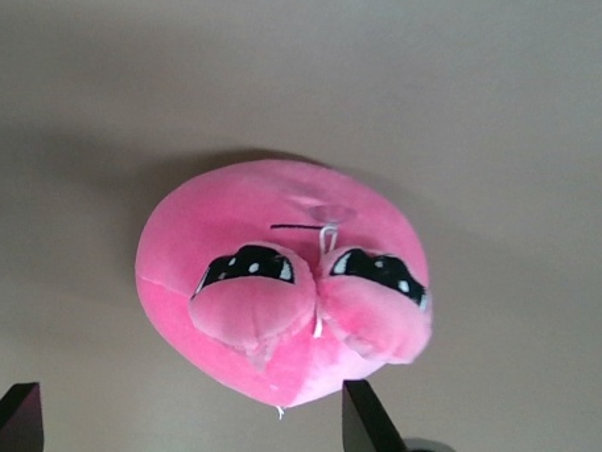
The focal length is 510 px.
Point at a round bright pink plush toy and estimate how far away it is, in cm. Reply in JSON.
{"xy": [283, 275], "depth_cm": 22.3}
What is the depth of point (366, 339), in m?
0.218
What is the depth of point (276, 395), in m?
0.286
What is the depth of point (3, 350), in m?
0.445
